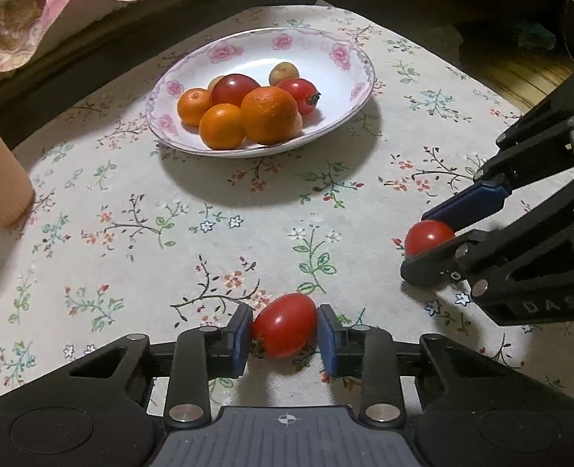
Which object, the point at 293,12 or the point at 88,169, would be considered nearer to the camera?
the point at 88,169

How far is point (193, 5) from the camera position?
12.38 inches

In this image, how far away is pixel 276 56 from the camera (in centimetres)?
29.4

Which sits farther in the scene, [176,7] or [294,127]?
[176,7]

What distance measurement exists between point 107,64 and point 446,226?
369mm

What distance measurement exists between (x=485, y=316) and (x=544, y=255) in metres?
0.094

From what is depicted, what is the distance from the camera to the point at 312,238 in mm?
199

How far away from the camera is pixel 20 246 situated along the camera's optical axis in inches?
8.68

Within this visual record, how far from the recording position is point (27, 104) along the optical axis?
0.268 metres

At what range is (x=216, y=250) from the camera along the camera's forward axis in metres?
0.202

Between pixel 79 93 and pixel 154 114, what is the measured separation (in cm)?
16.3

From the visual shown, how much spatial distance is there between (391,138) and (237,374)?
0.200 meters

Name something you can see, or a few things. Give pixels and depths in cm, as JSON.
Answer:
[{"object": "oval tomato", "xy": [285, 325], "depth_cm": 14.4}]

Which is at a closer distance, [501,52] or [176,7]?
[176,7]

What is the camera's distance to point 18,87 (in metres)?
0.264

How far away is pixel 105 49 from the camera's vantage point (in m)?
0.289

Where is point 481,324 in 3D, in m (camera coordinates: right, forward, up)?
(0.108, 0.158, -0.050)

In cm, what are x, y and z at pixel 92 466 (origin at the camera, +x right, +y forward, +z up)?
(-3.3, 3.9, -3.9)
